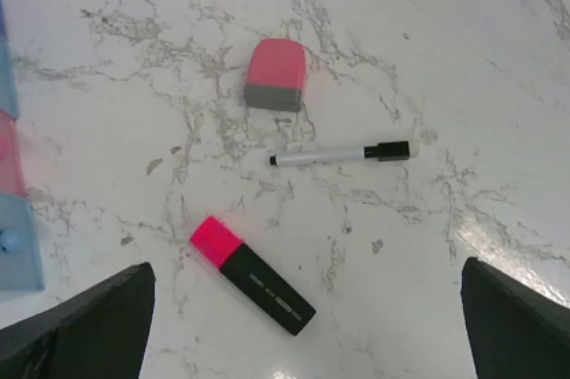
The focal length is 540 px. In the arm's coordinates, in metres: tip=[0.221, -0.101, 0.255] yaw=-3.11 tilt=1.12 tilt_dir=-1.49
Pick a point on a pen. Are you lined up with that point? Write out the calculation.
Pen: at (340, 153)
Going straight down, the gripper lands at: (345, 312)
Offset right in the image ≈ 0.000 m
Offset up in the image ≈ 0.118 m
Image right, in the arm's axes = (cos(yaw), sin(yaw)) = (cos(-3.11), sin(-3.11)) = (-1.000, -0.032)
Image up, in the arm's axes = (-sin(yaw), cos(yaw)) = (0.032, -1.000)
Move = offset right * image right + offset up * image up = 0.000 * (-1.000, -0.032) + 0.118 * (0.032, -1.000) = (0.004, -0.118) m
Goal = tip + move = (0.221, -0.101) + (0.004, -0.118) = (0.225, -0.219) m
Distance to move = sqrt(0.004^2 + (-0.118)^2) = 0.118 m
Lined up (within 0.02 m)? 0.118 >= 0.02, so no
